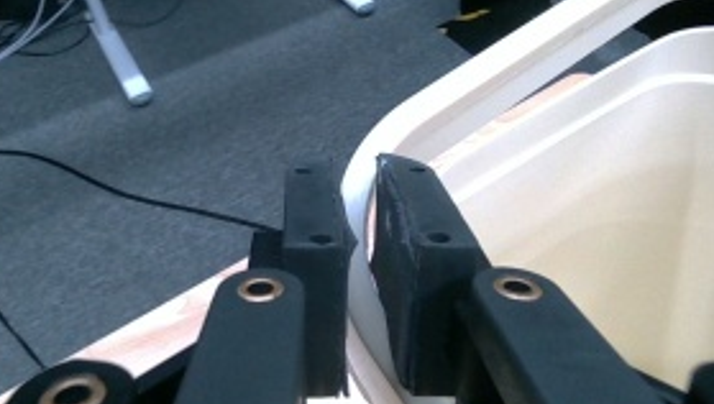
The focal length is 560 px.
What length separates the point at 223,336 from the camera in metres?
0.06

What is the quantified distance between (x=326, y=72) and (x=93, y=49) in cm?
73.5

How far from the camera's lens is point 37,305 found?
1124mm

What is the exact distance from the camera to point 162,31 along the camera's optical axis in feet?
5.50

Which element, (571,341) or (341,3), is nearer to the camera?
(571,341)

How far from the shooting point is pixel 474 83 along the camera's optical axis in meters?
0.14

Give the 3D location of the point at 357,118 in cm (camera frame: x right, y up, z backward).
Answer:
(-0.3, 22.0, -146.0)

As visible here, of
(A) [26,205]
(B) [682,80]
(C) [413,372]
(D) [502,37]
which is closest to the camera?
(C) [413,372]

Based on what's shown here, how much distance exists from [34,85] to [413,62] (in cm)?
110.9

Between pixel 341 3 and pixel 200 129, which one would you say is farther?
pixel 341 3

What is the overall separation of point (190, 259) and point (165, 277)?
6.6cm

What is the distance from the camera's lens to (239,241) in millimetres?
1229

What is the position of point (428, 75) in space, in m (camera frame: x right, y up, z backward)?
(0.197, 0.356, -1.567)

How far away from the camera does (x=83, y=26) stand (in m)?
1.69

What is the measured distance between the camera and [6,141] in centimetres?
139.6

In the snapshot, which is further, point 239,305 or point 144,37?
point 144,37

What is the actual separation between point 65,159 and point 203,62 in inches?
19.07

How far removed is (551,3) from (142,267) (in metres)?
1.32

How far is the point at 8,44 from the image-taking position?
162.3 cm

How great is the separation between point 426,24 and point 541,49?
1644mm

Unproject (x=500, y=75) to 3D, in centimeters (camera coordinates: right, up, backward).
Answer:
(3.6, 3.2, -14.4)

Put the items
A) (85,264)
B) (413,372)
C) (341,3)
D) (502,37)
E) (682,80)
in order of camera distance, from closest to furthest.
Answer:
1. (413,372)
2. (682,80)
3. (85,264)
4. (502,37)
5. (341,3)

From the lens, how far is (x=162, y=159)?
4.477 feet
